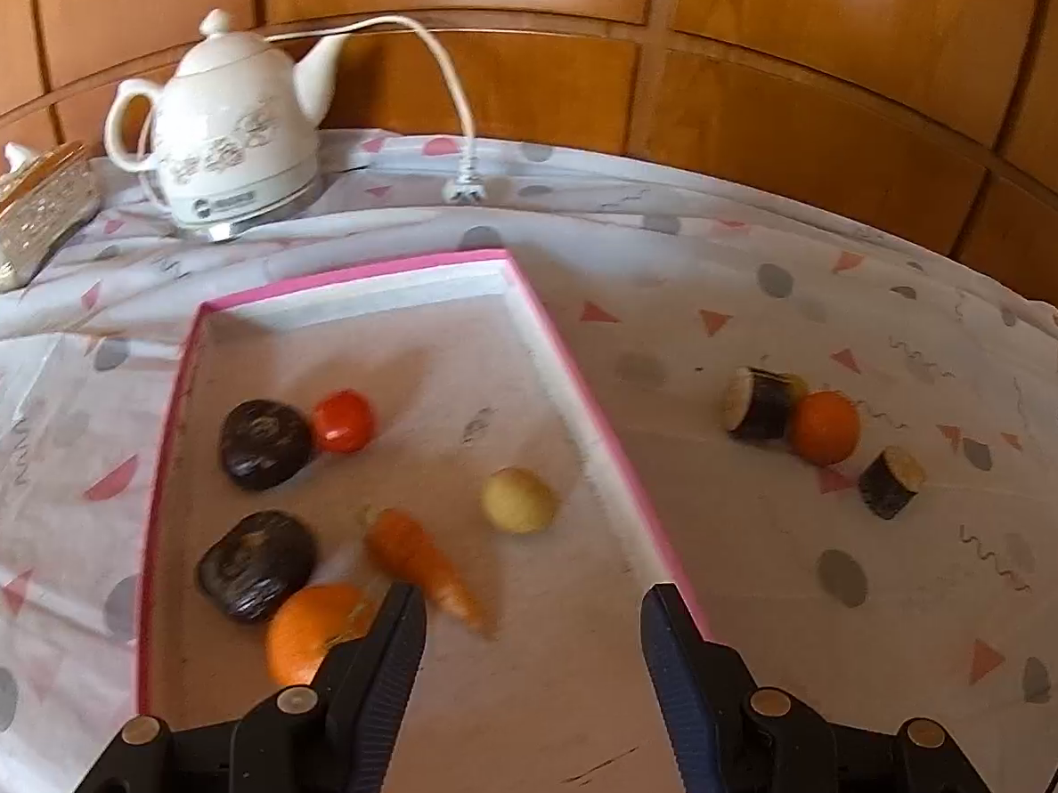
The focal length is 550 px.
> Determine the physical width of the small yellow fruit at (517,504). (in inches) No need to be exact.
1 inch.
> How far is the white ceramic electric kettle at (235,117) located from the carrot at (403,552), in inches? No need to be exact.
15 inches.
